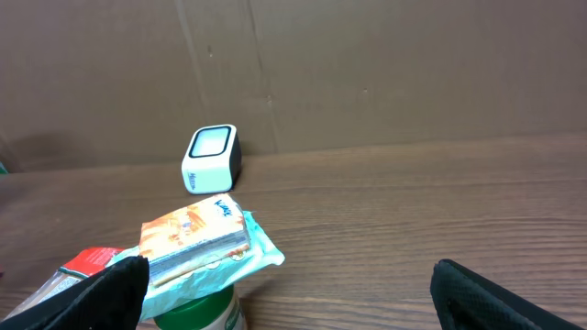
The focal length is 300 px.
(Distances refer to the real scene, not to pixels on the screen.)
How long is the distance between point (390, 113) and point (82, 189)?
669 millimetres

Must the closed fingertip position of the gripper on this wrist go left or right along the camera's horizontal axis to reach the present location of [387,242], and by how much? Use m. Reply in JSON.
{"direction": "right", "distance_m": 0.114}

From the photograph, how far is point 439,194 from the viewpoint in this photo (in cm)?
41.6

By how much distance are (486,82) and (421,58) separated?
11.9cm

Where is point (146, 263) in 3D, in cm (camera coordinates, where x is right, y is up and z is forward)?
(-4.8, -3.3, 9.7)

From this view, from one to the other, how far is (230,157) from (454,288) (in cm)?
46.7

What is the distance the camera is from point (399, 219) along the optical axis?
385 millimetres

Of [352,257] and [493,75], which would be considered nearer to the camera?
[352,257]

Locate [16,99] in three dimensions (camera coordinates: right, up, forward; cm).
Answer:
(-67.7, 15.9, 72.6)

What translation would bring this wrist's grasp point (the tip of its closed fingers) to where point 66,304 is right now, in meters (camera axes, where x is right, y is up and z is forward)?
(-0.048, 0.004, -0.031)

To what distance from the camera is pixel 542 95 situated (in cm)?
49.7

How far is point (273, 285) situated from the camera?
0.324 metres

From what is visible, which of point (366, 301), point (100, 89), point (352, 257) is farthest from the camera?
point (100, 89)

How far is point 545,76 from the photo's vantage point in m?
0.484

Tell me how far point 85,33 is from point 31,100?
0.260 meters

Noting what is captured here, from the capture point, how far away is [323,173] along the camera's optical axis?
0.529m

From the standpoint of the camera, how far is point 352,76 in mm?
546

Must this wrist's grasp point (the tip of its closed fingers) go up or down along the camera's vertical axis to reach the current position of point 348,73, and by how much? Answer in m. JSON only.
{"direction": "up", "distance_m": 0.200}

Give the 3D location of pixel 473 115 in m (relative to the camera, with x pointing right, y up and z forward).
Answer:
(0.330, 0.088, 0.534)

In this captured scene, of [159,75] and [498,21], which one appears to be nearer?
[498,21]

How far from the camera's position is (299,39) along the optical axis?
536 millimetres

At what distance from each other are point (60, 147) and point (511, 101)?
1022 millimetres

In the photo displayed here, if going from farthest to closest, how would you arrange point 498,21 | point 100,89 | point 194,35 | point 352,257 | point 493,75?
point 100,89 → point 194,35 → point 493,75 → point 498,21 → point 352,257

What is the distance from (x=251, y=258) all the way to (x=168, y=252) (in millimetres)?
58

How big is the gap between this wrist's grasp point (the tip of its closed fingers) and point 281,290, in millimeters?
244

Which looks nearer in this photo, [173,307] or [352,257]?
[173,307]

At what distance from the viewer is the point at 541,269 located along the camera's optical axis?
0.285 metres
